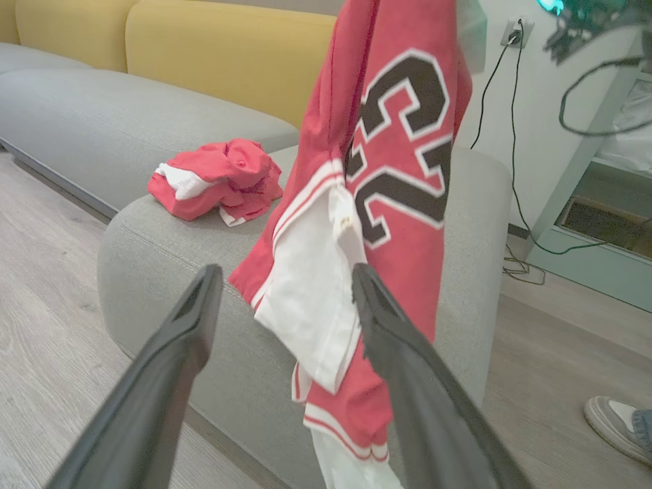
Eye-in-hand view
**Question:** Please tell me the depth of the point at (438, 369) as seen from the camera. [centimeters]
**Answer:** I'd estimate 7.5 cm.

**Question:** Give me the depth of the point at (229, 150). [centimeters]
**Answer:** Roughly 44.6 cm from the viewpoint.

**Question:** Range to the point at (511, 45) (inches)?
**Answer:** The camera is 46.6 in from the point at (511, 45).

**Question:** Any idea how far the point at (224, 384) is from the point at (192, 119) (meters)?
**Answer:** They're about 0.739 m apart.

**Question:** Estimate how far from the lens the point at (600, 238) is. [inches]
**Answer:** About 48.4 in.

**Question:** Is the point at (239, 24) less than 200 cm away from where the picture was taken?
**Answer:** Yes.

